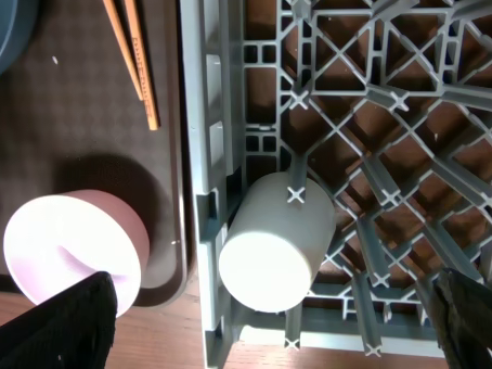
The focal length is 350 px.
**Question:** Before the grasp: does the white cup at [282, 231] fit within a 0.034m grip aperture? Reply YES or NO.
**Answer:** NO

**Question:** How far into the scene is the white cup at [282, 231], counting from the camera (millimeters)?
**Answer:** About 210mm

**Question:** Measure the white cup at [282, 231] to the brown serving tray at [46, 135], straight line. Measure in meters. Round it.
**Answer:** About 0.24m

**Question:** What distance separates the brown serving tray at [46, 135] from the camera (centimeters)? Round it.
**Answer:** About 31cm

